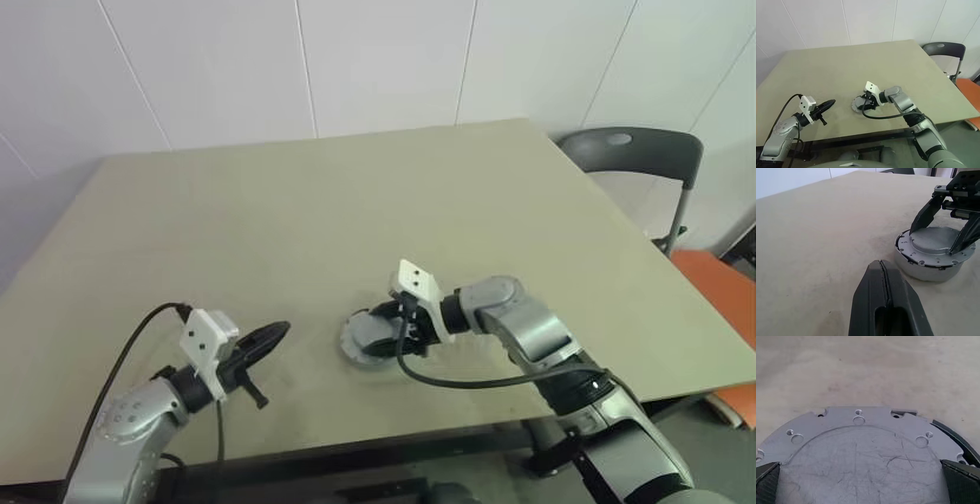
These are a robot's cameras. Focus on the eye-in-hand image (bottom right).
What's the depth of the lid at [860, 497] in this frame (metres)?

0.092 metres

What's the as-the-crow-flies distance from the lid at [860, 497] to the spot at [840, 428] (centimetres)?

3.1 centimetres

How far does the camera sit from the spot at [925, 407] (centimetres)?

15.7 centimetres

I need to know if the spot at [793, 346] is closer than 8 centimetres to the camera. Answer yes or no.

No

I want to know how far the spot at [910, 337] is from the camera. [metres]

0.189 metres

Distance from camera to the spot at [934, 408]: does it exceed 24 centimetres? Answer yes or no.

No

